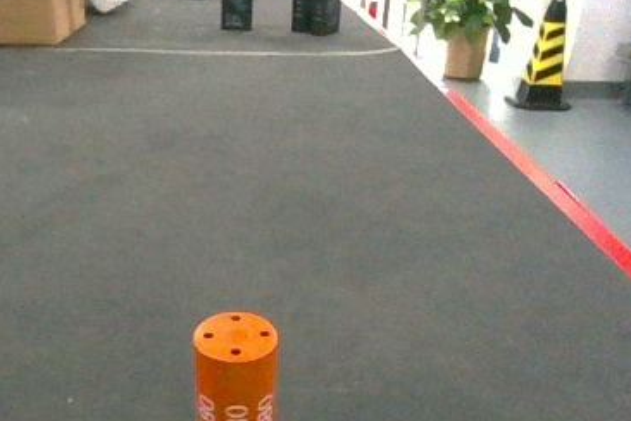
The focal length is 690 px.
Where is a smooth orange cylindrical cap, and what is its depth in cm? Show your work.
Pixel: (235, 342)
Opposite edges: (197, 393), (274, 393)
Size in the image = 274 - 197 = 77 px
Actual size: about 4.0 cm
Depth = focal length * actual size / size in the image = 690 * 4.0 / 77 = 35.8 cm
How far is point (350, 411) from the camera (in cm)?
42.3
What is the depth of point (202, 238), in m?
0.643
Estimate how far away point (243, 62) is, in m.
1.305
